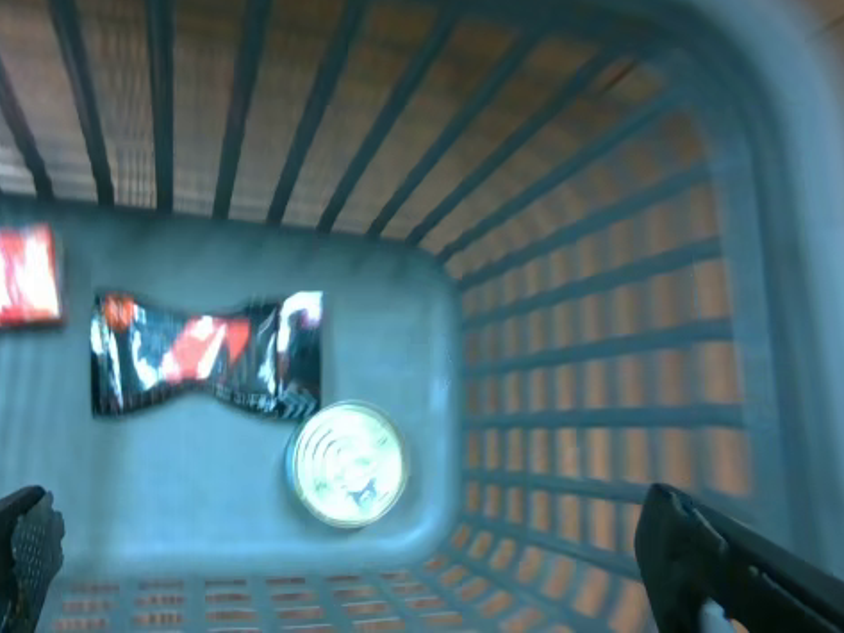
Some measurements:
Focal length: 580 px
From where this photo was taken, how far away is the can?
roughly 14.7 in
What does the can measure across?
roughly 3.1 in
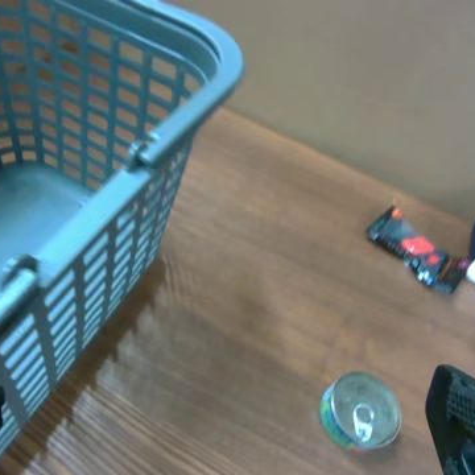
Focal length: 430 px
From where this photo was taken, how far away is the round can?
roughly 17.1 in
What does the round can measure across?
roughly 3.2 in
